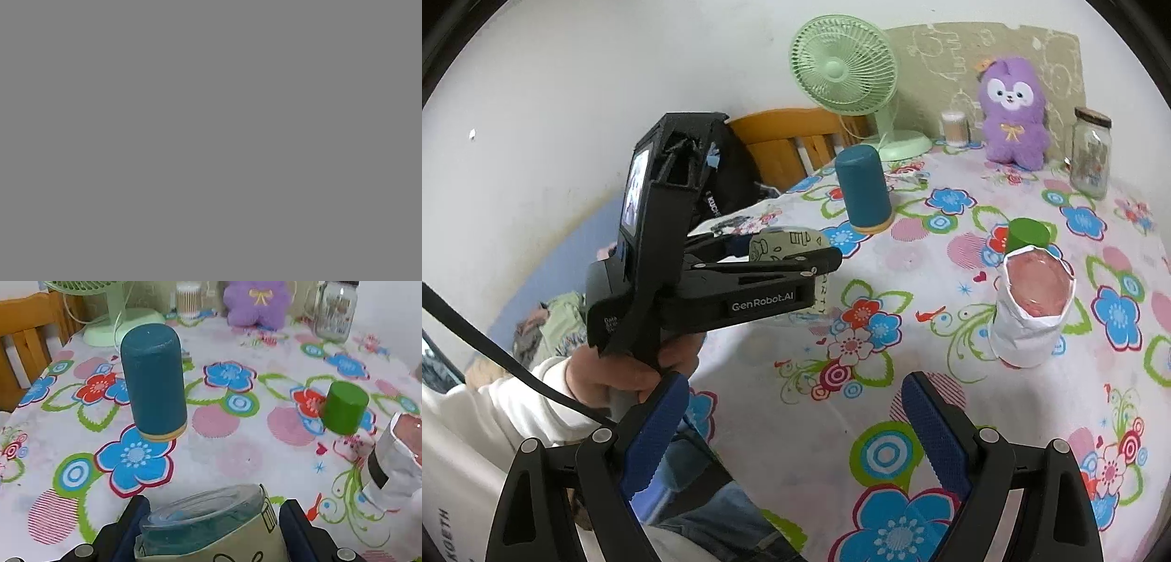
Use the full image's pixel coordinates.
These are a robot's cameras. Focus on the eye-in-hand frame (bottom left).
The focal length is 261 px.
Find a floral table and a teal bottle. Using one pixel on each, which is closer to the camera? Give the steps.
Floral table: at (252, 443), depth ≈ 26.5 cm
Teal bottle: at (153, 381), depth ≈ 21.5 cm
Depths: 21.5 < 26.5
Closer: teal bottle
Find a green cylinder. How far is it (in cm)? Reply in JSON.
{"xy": [344, 407], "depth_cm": 25.5}
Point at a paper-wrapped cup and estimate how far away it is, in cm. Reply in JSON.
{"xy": [404, 460], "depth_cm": 16.6}
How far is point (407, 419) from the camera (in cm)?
18.4
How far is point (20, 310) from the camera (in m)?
0.460
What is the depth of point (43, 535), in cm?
18.2
